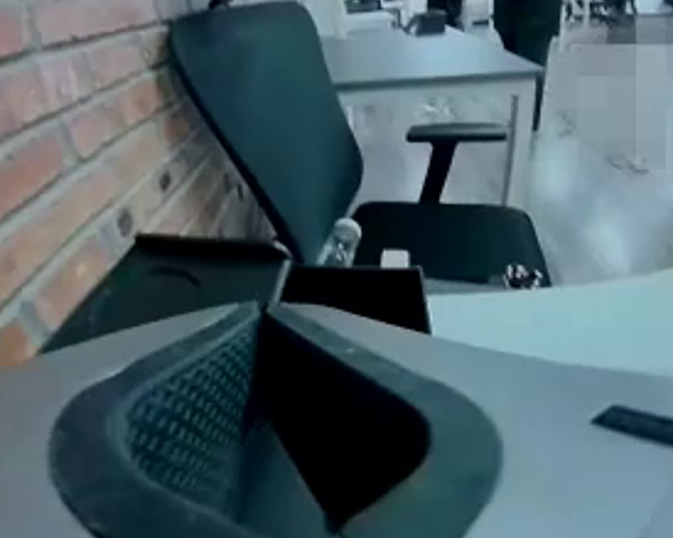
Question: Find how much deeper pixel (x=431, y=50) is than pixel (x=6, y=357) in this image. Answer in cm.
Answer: Approx. 103.4 cm

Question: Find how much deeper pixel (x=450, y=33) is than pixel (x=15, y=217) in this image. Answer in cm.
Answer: Approx. 139.2 cm

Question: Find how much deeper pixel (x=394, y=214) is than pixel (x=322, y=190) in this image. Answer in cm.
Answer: Approx. 27.5 cm

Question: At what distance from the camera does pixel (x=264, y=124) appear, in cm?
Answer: Approx. 58.2 cm

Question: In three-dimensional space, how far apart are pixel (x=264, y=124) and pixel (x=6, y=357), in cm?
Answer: Approx. 49.3 cm

